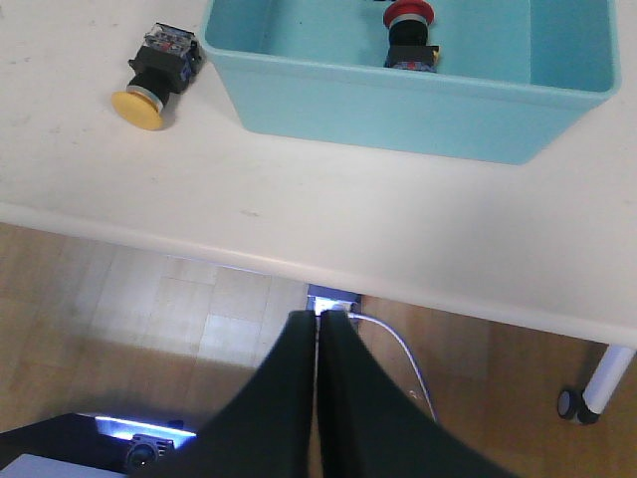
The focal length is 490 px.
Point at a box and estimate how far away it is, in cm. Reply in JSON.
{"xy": [525, 65], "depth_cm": 38.9}
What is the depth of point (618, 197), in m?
0.360
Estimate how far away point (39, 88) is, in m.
0.390
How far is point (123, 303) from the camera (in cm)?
106.8
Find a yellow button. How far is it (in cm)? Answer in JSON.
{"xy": [133, 107], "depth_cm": 35.6}
